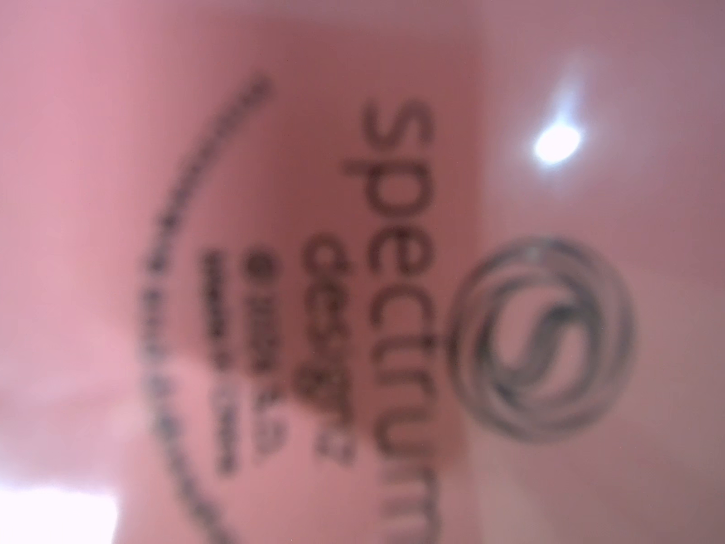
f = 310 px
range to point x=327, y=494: 3.8 cm
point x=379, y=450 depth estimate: 3.8 cm
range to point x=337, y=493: 3.8 cm
